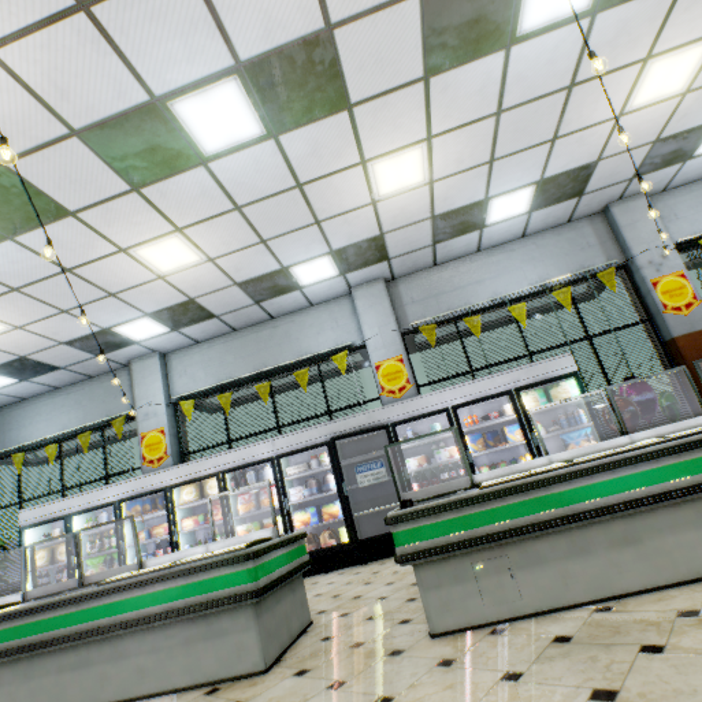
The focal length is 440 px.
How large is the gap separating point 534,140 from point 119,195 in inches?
216

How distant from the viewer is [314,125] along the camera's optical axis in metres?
5.09

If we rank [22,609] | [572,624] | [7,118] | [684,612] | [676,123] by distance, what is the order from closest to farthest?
[684,612], [572,624], [22,609], [7,118], [676,123]

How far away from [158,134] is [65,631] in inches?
181

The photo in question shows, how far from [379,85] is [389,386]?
16.2ft

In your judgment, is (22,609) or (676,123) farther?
(676,123)

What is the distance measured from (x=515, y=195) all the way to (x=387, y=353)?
3483 mm

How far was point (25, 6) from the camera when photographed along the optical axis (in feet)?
11.3

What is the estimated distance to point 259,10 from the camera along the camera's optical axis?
3862 millimetres

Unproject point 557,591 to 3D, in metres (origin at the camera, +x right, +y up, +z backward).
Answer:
(1.28, -1.50, -2.65)

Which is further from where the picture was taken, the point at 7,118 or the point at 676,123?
the point at 676,123

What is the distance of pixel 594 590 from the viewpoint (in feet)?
8.56

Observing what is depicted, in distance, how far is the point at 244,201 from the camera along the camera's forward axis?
5.95 metres

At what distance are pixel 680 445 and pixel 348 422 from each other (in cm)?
513

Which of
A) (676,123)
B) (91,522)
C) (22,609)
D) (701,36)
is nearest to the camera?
(22,609)

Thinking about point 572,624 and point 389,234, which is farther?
point 389,234

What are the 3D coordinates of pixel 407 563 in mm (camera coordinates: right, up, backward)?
(366, -1389, -2797)

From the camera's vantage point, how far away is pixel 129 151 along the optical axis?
15.8 ft

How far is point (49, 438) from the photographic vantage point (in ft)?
31.6

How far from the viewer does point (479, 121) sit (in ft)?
18.6

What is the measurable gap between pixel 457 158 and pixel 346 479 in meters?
5.33

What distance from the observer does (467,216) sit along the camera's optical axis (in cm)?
762

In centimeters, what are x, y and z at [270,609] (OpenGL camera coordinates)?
(-60, -193, -318)
